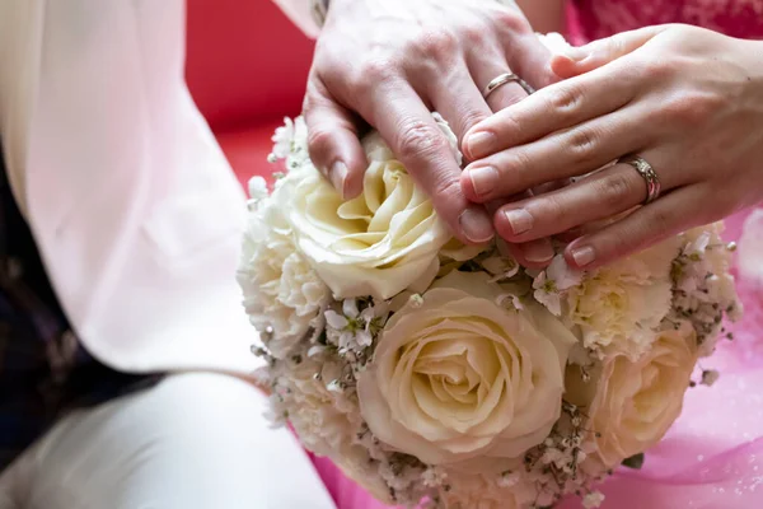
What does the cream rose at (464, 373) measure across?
approximately 8.2 centimeters

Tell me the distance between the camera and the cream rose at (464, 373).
approximately 45.6 centimeters

